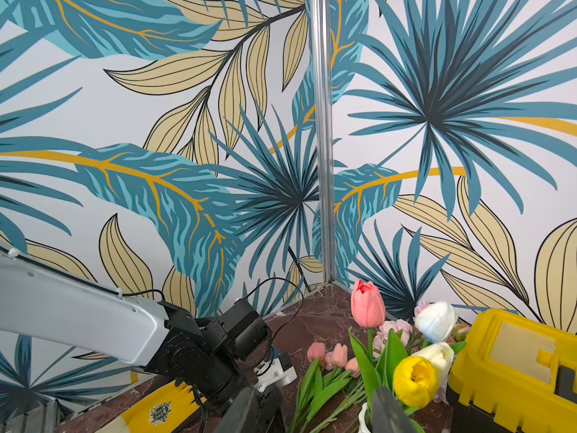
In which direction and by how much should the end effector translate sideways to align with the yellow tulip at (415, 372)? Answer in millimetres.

80mm right

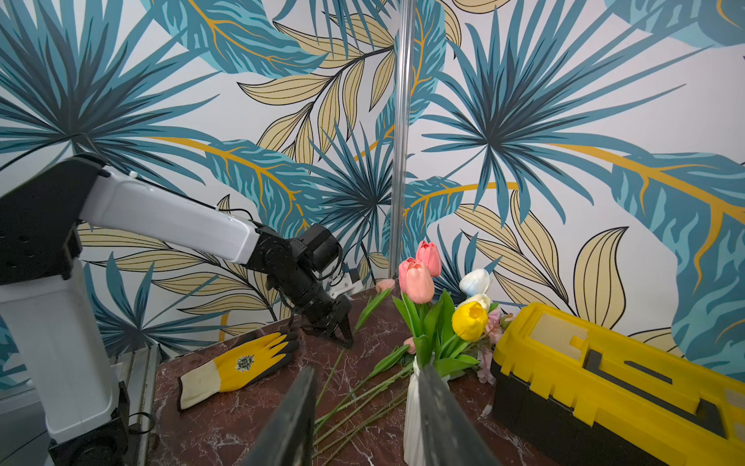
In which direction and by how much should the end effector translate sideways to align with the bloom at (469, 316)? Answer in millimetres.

105mm right

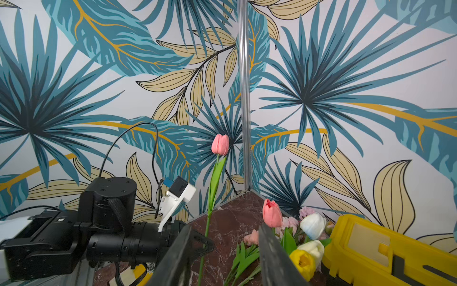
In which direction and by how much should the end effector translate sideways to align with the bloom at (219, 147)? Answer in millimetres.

13mm left

